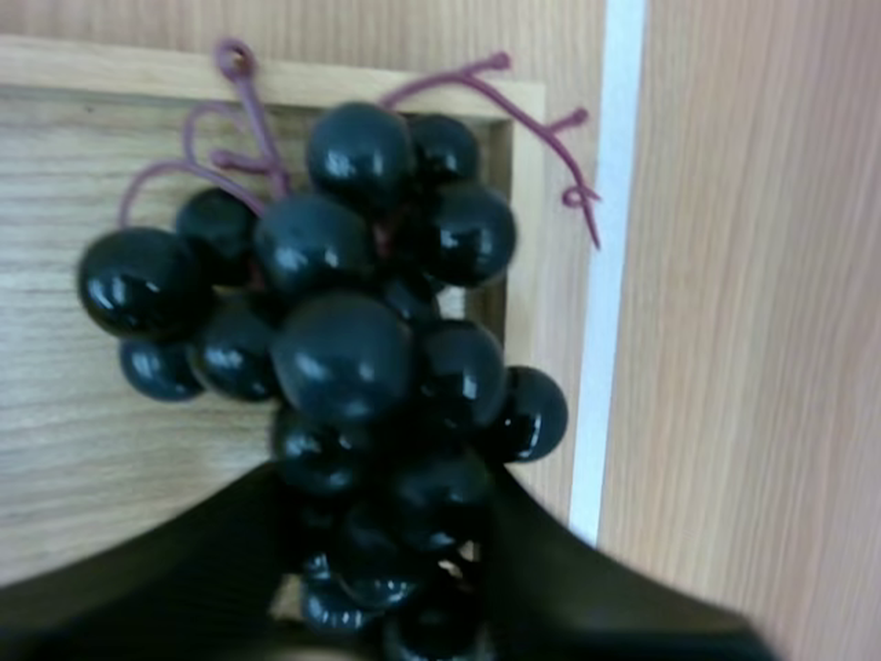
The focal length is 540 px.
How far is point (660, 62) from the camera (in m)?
0.152
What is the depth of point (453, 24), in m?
0.134
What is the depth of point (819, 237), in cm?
18.6
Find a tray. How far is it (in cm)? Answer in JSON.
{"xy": [83, 138], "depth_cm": 11.2}
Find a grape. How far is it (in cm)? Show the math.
Pixel: (346, 346)
Edge pixels: (276, 374), (411, 343)
Size in the image = √((411 - 276)² + (374 - 343)²) = 139 px
True size ≈ 2.1 cm
Depth = focal length · true size / size in the image = 540 · 2.1 / 139 = 8.2 cm
